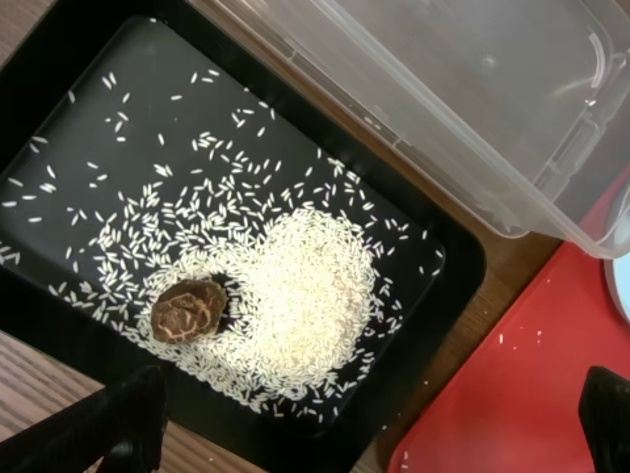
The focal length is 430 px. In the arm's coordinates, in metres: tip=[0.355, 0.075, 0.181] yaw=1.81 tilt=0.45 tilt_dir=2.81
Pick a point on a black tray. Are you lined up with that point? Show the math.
Black tray: pixel (288, 444)
Spot straight below the gripper: (302, 266)
Offset right in the picture ≈ -0.011 m
Offset up in the picture ≈ -0.119 m
Picture right, in the arm's axes = (cos(yaw), sin(yaw)) = (cos(1.81), sin(1.81)) = (-0.237, 0.972)
Picture up, in the arm's axes = (-sin(yaw), cos(yaw)) = (-0.972, -0.237)
Move = offset right × picture right + offset up × picture up = -0.011 × (-0.237, 0.972) + (-0.119) × (-0.972, -0.237) = (0.118, 0.018) m
New position = tip + move = (0.355, 0.075) + (0.118, 0.018) = (0.473, 0.093) m
Distance to move = √(0.118² + 0.018²) = 0.119 m
Lined up (within 0.02 m)? 0.119 ≥ 0.02, so no
